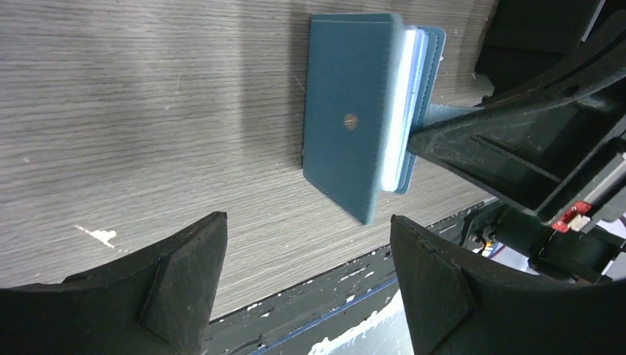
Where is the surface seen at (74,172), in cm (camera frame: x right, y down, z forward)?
(-11.6, -0.3, 15.3)

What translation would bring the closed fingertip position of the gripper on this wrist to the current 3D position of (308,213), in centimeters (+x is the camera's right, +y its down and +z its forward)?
(-0.1, 0.9, 10.9)

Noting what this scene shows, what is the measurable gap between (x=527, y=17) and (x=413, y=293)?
27.7 centimetres

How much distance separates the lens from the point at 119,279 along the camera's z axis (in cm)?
6.9

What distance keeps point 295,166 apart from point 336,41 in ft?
0.30

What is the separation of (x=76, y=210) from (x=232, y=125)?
92 mm

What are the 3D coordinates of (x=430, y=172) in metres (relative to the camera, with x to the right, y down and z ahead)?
(0.126, -0.008, 0.341)

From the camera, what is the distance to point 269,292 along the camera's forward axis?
270mm

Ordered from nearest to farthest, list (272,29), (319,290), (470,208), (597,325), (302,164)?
1. (597,325)
2. (272,29)
3. (302,164)
4. (319,290)
5. (470,208)

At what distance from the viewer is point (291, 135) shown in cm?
21.8

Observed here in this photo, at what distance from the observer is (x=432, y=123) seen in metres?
0.19

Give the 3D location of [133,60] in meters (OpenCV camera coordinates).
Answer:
(-0.084, -0.056, 0.148)

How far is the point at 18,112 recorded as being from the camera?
133 mm

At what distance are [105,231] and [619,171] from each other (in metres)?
0.26

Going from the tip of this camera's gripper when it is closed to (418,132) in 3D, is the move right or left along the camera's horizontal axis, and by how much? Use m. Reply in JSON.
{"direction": "right", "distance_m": 0.064}

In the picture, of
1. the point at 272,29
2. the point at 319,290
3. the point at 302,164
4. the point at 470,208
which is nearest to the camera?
the point at 272,29

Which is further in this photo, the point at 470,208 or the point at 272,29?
the point at 470,208

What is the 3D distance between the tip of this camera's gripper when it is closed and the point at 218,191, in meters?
0.08

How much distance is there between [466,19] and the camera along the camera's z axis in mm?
274

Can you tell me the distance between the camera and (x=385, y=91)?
15.1 cm

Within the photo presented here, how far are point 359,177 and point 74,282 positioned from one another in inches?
5.39

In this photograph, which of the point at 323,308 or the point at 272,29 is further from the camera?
the point at 323,308

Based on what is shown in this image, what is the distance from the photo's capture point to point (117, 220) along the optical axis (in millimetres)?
174

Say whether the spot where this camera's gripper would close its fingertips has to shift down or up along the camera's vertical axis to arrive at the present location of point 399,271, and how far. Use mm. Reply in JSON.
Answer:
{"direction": "down", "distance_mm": 20}

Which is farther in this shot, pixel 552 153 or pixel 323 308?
pixel 323 308

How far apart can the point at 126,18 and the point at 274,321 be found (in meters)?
0.25

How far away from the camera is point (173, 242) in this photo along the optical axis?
10.0cm
